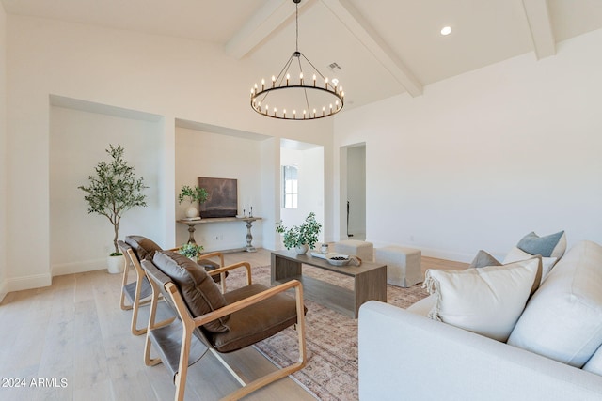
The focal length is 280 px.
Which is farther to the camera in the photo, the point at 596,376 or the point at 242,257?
the point at 242,257

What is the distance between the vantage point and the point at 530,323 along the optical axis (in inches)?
41.8

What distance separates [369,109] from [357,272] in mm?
4905

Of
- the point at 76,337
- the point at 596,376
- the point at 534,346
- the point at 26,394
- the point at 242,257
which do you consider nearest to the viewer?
the point at 596,376

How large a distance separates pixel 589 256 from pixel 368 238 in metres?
5.29

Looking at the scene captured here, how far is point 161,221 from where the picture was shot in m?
5.00

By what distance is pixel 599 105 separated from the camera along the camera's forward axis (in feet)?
12.6

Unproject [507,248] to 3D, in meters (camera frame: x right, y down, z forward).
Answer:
(3.43, 0.80, 4.63)

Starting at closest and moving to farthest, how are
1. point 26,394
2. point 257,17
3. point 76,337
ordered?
point 26,394 → point 76,337 → point 257,17

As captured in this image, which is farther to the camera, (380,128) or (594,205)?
(380,128)

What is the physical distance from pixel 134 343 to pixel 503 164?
5.60 metres

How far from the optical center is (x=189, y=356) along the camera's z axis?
62.5 inches

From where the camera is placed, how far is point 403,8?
12.9 feet

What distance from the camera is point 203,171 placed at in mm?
5855

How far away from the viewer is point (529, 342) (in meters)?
1.03

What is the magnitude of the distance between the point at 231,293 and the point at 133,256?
0.93 meters

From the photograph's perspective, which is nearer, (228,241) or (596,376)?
(596,376)

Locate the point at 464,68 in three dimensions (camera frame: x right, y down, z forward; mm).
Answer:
(2875, -2336, 4906)

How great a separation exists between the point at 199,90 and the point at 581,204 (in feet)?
20.8

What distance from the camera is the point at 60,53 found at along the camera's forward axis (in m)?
3.86

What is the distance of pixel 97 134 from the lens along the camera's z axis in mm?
4625

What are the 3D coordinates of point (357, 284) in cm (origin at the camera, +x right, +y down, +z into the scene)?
(57, 84, 280)

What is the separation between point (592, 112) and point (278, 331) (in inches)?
202
